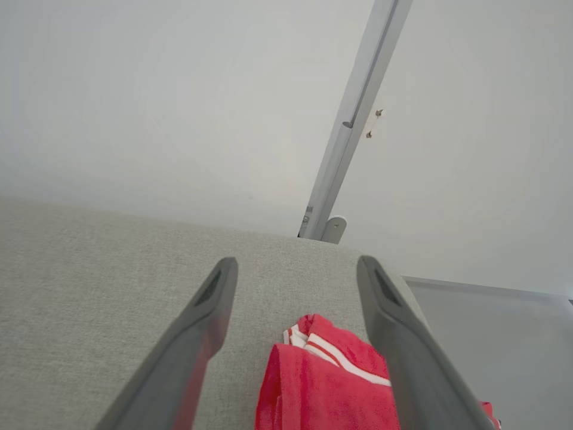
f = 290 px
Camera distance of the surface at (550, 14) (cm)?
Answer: Around 42.2 cm.
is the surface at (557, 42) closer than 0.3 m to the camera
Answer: Nope
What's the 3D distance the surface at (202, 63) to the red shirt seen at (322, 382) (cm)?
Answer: About 39.3 cm, straight-line.
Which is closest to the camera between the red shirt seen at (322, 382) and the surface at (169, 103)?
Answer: That's the red shirt seen at (322, 382).
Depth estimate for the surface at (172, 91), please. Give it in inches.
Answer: I'd estimate 15.9 in.
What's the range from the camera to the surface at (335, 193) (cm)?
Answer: Roughly 56.7 cm.
